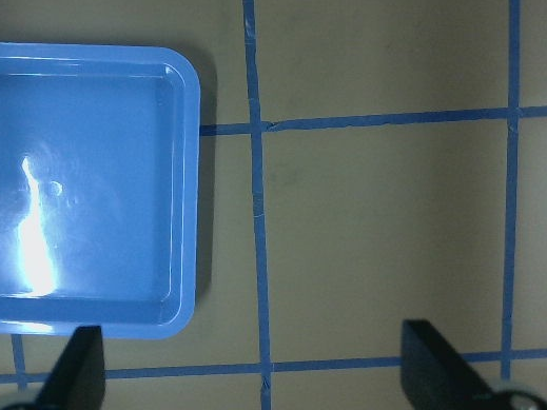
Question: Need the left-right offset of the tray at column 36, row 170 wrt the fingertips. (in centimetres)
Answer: left: 18.1

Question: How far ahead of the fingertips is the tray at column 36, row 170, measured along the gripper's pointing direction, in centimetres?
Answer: 30.8

